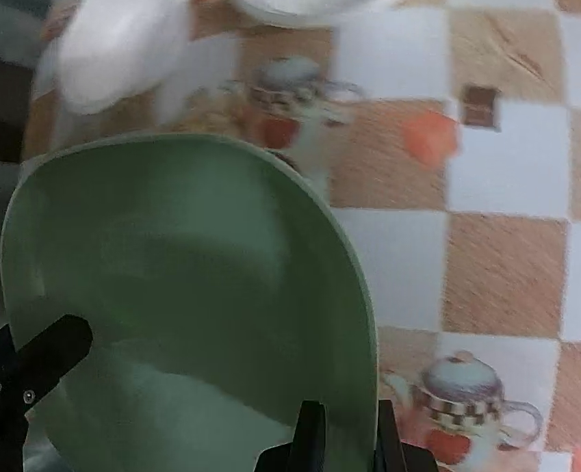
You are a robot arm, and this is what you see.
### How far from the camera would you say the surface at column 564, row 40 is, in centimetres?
18.9

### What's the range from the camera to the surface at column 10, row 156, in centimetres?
61.3

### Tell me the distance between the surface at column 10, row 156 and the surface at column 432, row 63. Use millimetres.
695

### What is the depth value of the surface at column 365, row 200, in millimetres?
233

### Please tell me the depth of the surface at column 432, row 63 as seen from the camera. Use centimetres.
22.1

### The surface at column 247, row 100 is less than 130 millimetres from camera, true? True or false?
false

